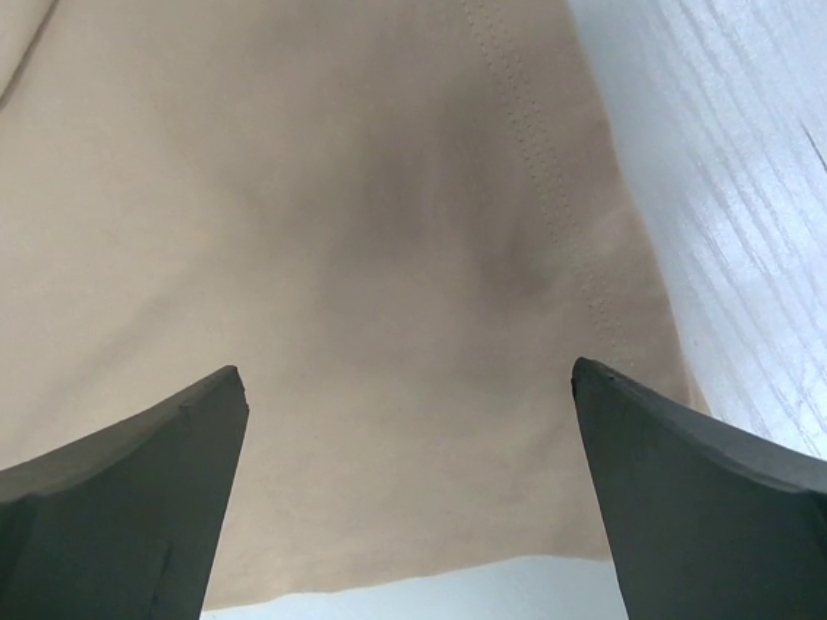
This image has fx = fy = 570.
[INFO] the beige cloth at (321,171) distance from lens: 17.5 cm
[INFO] the beige cloth at (321,171) offset left or right: left by 2.9 cm
